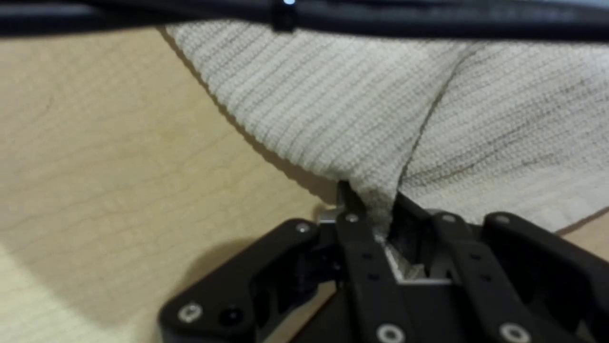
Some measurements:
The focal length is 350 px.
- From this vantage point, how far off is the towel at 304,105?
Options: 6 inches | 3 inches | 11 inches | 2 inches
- 6 inches
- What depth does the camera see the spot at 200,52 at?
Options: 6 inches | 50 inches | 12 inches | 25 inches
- 6 inches
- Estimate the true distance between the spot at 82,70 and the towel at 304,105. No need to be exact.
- 5 inches.
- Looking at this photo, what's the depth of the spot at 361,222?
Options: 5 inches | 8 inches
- 5 inches
